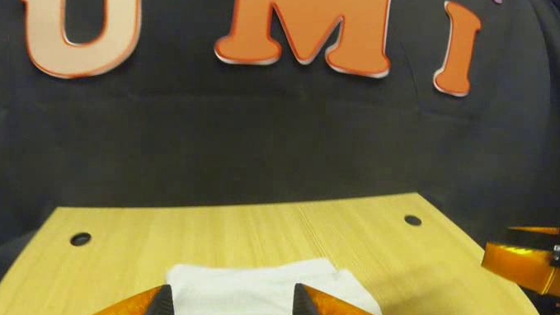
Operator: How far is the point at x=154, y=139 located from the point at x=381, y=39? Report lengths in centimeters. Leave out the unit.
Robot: 57.4
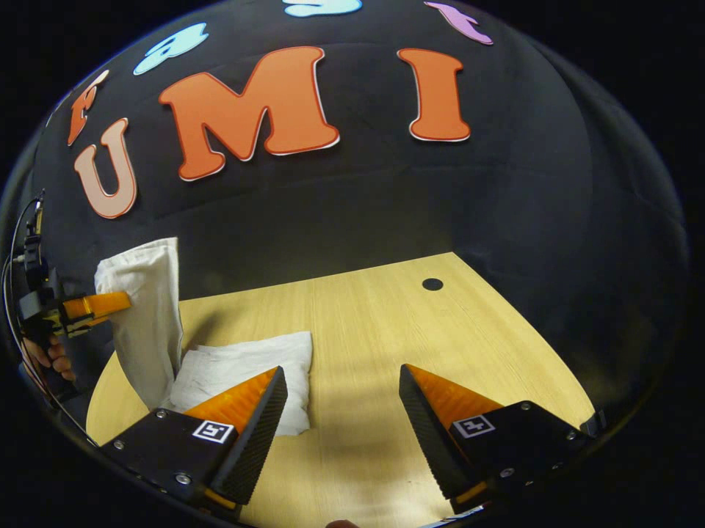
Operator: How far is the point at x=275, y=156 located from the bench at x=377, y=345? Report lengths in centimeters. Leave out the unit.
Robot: 48.4
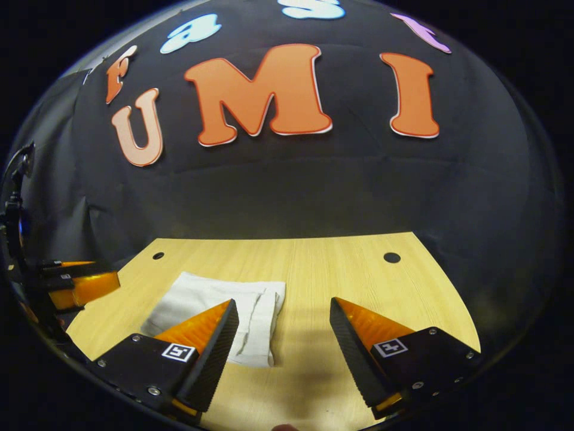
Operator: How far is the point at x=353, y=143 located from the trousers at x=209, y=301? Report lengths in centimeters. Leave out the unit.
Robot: 57.7
